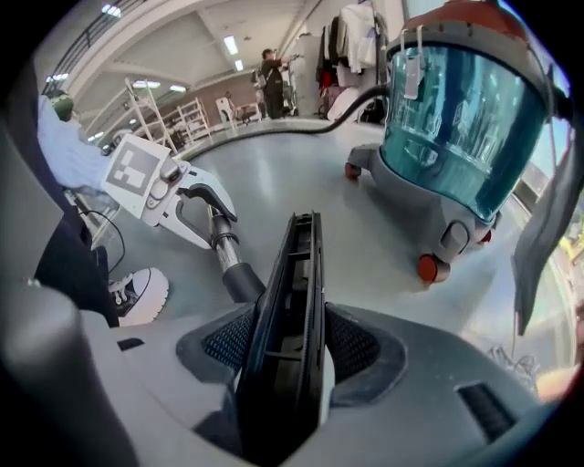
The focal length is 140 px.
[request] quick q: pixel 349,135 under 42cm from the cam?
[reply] No
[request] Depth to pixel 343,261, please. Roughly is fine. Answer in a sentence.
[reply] Pixel 343,261 appears at a camera distance of 22cm.
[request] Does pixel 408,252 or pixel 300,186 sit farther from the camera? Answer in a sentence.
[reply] Of pixel 408,252 and pixel 300,186, the more distant from the viewpoint is pixel 300,186.
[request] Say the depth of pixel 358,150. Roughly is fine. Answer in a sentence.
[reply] The photo places pixel 358,150 at a depth of 29cm.
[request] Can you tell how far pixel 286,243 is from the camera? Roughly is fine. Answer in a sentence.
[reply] Pixel 286,243 lies at roughly 14cm from the camera.
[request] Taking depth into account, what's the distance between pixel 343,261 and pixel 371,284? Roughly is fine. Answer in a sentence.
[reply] Going straight from pixel 343,261 to pixel 371,284 covers 6cm.
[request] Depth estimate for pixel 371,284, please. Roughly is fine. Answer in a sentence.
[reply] The photo places pixel 371,284 at a depth of 19cm.
